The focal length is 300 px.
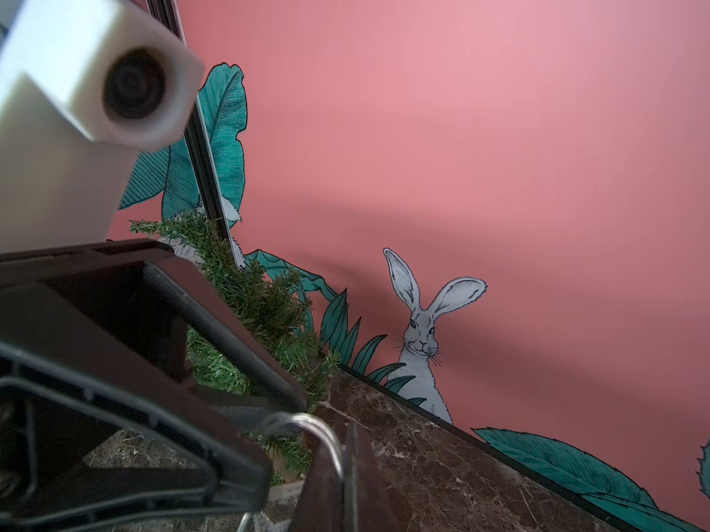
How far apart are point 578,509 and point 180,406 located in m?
0.607

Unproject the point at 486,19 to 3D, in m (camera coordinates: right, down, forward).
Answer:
(0.137, -0.243, 0.331)

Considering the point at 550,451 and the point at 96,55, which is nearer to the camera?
the point at 96,55

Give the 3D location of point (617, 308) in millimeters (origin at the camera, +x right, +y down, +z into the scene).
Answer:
(305, 47, 367)

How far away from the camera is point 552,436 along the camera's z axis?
1.556 feet

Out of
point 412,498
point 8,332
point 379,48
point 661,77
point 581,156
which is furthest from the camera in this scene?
point 412,498

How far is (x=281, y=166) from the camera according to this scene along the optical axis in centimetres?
56.5

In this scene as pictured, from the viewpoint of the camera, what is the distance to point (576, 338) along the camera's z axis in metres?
0.403

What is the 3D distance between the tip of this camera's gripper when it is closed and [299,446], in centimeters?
32.9

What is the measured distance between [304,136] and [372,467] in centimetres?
51.4

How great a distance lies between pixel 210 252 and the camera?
303 millimetres

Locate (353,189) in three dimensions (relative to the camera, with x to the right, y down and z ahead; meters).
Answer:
(-0.004, -0.119, 0.500)

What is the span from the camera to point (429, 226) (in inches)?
17.91

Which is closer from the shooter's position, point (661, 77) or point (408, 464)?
point (661, 77)

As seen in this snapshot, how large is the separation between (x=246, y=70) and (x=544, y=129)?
1.544 ft

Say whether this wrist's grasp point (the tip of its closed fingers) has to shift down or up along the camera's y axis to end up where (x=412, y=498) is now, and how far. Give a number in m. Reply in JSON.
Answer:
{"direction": "down", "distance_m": 0.281}

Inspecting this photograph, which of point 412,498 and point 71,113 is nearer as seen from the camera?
point 71,113

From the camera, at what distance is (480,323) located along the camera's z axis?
47.0 cm

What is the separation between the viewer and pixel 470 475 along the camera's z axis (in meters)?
0.485

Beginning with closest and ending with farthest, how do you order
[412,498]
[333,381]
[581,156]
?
[581,156]
[412,498]
[333,381]

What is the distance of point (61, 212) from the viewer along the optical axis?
93mm

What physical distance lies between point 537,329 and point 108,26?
491 millimetres

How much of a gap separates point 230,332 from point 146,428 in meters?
0.039

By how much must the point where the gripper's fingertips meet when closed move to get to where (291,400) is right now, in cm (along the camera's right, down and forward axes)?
(-1.8, -0.9, 0.9)

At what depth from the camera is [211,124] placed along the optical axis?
62.2cm

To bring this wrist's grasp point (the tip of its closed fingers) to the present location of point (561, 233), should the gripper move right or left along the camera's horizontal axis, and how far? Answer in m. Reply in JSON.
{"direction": "right", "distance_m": 0.247}

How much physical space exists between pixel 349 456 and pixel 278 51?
1.810 feet
